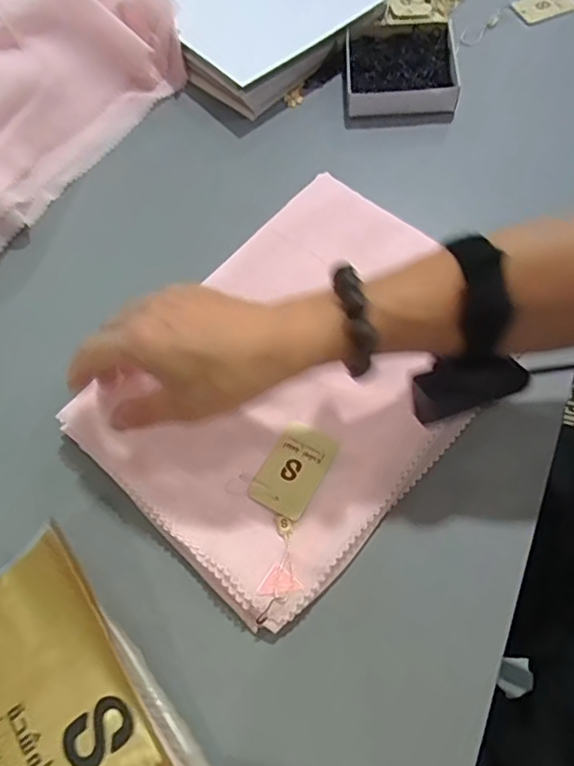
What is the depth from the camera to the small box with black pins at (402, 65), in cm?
54.7
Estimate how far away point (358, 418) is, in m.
0.390
